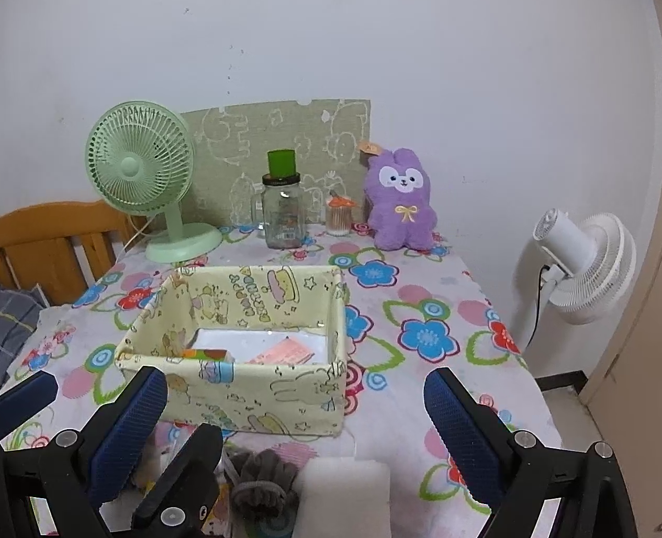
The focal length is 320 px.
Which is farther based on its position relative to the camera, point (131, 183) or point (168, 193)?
point (168, 193)

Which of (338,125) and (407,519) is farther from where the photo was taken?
(338,125)

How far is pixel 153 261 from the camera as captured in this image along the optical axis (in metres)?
0.594

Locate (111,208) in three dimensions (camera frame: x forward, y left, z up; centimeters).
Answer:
(67.4, 55.4, 16.1)

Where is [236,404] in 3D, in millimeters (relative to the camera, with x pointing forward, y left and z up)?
(243, 77, -113)

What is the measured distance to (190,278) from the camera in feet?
1.162

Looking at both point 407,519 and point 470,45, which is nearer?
point 407,519

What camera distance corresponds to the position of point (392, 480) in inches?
9.09

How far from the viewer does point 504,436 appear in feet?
0.229

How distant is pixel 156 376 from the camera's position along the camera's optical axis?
0.095 meters

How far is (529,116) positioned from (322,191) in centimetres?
56.1

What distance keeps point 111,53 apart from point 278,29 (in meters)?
0.417

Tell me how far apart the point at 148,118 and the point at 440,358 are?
55.5 centimetres

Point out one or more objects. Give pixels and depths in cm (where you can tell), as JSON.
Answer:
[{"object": "pale yellow fabric box", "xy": [245, 398], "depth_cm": 23.8}, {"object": "small colourful packet", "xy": [206, 356]}, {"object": "white sponge", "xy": [342, 513], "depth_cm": 18.7}, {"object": "pink card", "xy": [284, 353], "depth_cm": 34.6}, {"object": "grey cloth", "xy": [264, 479], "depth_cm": 20.3}, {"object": "purple plush bunny", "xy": [402, 201], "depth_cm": 60.1}]

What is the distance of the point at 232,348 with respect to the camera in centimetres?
36.6

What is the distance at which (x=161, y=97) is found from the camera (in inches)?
23.30

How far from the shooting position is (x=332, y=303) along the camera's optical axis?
0.324m

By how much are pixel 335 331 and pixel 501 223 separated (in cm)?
68.1
